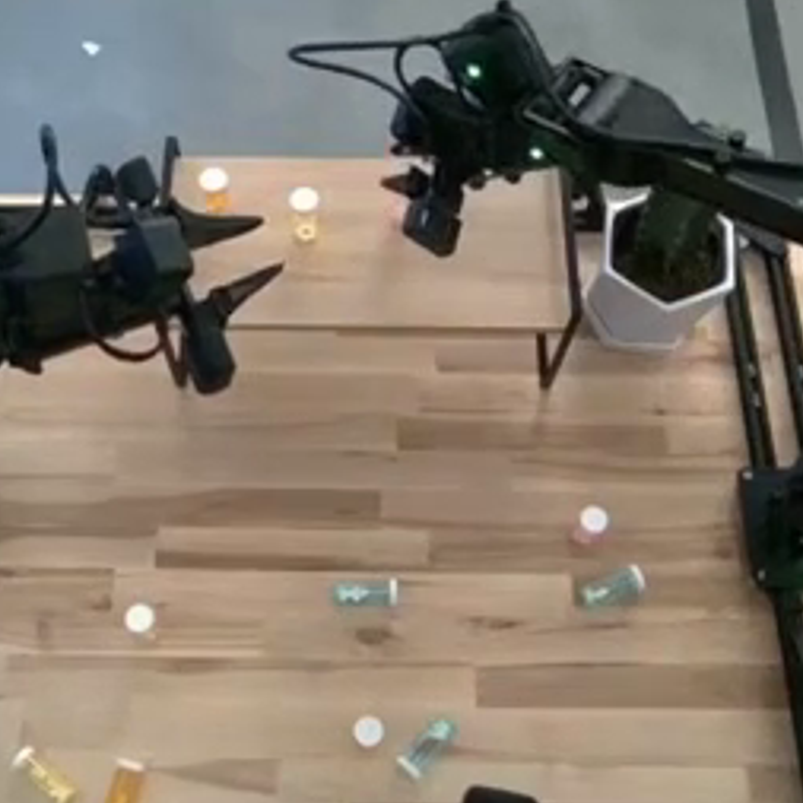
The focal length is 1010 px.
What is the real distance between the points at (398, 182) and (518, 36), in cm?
20.9
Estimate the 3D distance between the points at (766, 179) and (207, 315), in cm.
41.8
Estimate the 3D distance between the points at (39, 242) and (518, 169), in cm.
39.7
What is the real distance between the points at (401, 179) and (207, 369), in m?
0.289
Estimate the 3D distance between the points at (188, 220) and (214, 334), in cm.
9.7
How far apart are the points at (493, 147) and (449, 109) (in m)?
0.051
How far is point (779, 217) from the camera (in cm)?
70.9
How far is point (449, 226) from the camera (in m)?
0.886
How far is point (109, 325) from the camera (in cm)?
77.0
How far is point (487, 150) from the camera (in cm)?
84.7
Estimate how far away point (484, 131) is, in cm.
84.7
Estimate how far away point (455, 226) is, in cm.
89.1
